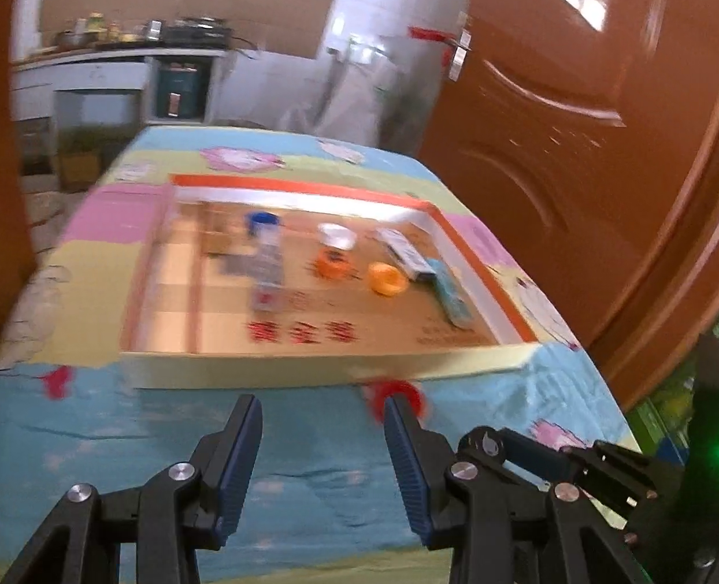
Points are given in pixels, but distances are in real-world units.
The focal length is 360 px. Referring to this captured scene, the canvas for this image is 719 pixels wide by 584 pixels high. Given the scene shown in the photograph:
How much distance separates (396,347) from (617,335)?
0.564 meters

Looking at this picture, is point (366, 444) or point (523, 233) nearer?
point (366, 444)

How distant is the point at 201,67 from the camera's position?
1.295 m

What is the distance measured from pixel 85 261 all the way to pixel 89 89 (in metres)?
1.613

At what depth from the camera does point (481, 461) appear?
162 millimetres

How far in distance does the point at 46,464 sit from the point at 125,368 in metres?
0.073

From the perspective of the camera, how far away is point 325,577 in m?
0.126

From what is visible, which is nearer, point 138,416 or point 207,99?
point 138,416

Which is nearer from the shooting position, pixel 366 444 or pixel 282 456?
pixel 282 456

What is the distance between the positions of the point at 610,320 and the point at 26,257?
84.0 centimetres

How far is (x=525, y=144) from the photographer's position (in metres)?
0.721

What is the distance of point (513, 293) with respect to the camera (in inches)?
15.25

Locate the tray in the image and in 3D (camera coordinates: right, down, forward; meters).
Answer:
[271,364], at (-0.047, 0.039, 0.183)

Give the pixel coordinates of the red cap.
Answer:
(417, 400)

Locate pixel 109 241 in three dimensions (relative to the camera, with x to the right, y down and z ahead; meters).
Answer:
(-0.213, -0.047, 0.248)

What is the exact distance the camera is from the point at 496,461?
16.2cm

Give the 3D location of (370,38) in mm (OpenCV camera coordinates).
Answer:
(104, -1540, 1753)

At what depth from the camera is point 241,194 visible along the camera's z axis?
1.125 feet

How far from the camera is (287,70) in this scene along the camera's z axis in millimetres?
1719
